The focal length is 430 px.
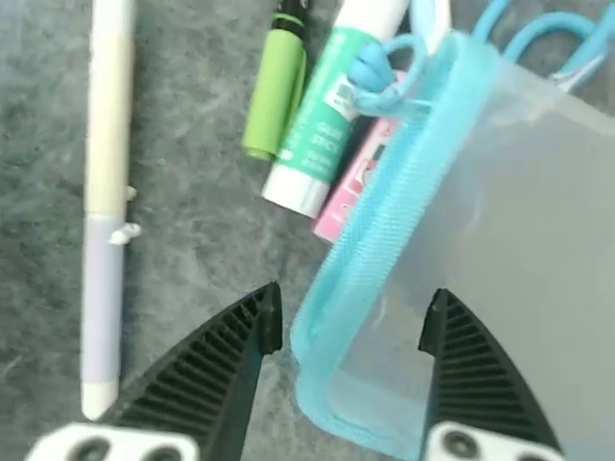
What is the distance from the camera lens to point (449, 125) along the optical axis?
115mm

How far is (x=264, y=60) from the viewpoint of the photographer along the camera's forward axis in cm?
15.0

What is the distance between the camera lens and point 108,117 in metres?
0.147

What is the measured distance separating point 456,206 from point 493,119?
3.4cm

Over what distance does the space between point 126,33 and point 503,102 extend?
13.5 centimetres

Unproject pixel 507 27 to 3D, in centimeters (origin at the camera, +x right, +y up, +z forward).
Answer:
(6.9, 7.4, 15.7)

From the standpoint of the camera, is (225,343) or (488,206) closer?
(225,343)

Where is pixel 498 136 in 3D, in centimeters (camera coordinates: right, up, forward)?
(6.7, 3.4, 15.9)

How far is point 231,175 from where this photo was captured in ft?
0.506

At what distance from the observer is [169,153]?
153 millimetres

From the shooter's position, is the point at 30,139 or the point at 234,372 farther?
the point at 30,139

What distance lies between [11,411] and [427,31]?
0.667 feet

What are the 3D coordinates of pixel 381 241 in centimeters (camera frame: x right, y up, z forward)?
(1.8, -0.3, 11.9)

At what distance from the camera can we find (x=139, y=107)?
0.152 m

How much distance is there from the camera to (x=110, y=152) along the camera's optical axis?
0.147 m

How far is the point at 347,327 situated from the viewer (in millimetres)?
124

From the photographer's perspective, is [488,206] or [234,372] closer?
[234,372]

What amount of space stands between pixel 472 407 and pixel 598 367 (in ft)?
0.379

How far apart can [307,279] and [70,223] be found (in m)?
0.086

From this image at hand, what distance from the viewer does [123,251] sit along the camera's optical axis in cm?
15.4

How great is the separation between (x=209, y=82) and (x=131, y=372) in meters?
0.108
